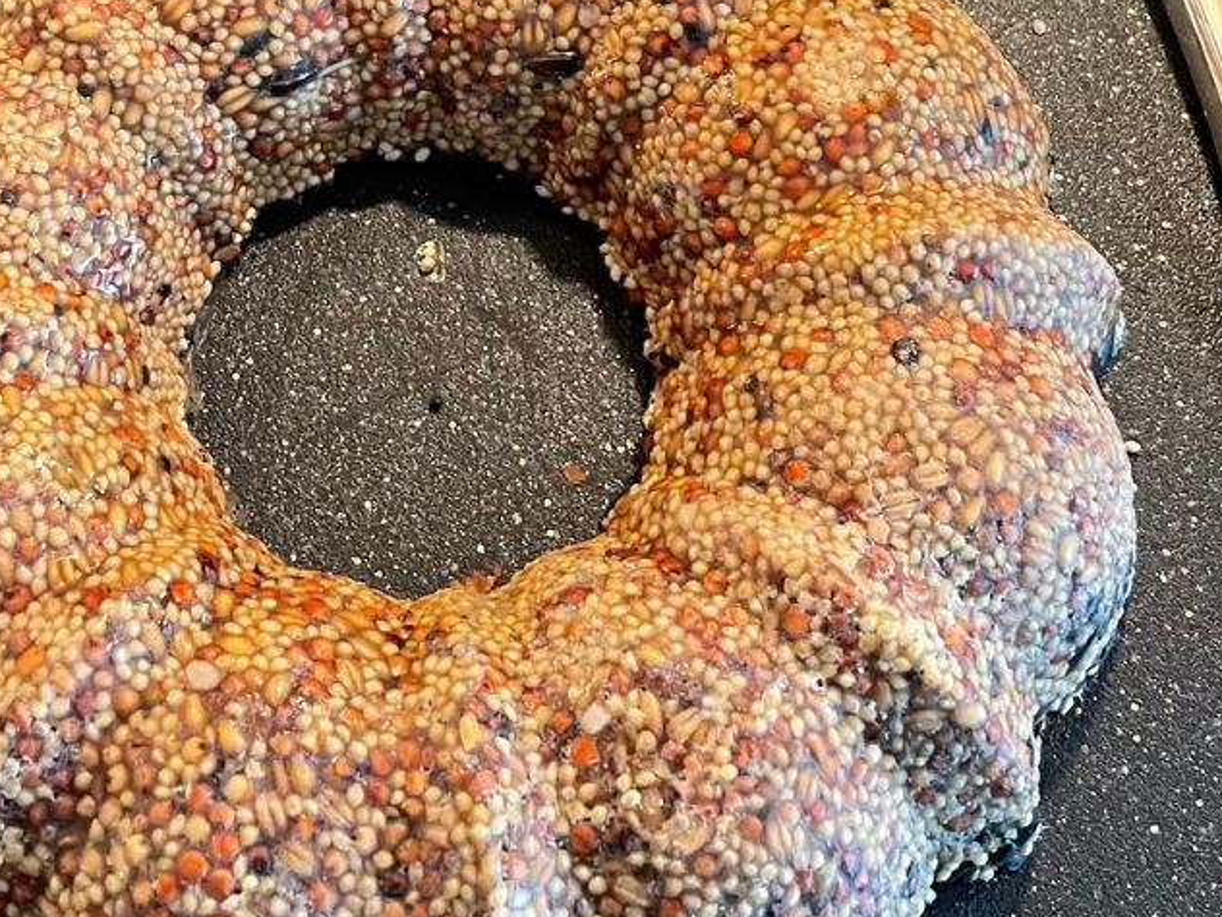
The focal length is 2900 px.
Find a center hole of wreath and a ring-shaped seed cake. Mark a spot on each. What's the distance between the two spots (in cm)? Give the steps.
Center hole of wreath: pixel (422, 376), depth ≈ 46.5 cm
Ring-shaped seed cake: pixel (331, 722), depth ≈ 39.3 cm
Offset in the image plane ≈ 4.4 cm
Depth offset = 46.5 - 39.3 = 7.2 cm
Straight-line distance = sqrt(offset in the image plane^2 + depth offset^2) = sqrt(4.4^2 + 7.2^2) = 8.4 cm
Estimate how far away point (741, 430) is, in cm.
42.0
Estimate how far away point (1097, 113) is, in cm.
49.5
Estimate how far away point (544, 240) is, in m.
0.475
